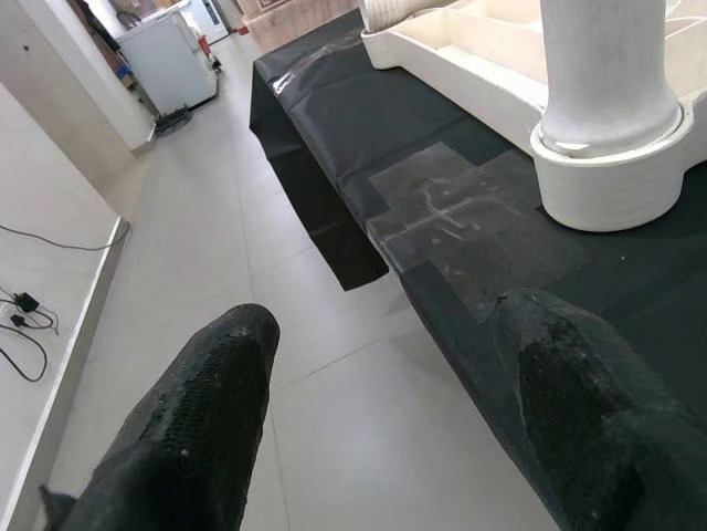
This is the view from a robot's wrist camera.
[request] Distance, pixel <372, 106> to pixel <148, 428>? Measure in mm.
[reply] 432 mm.
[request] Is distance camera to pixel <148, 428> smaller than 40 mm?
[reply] No.
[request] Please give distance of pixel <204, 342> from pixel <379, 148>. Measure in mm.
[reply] 326 mm.
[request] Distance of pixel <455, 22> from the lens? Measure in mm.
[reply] 401 mm.
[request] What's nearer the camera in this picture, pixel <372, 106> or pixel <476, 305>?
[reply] Pixel <476, 305>.
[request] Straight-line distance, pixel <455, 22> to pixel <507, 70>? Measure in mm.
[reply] 87 mm.
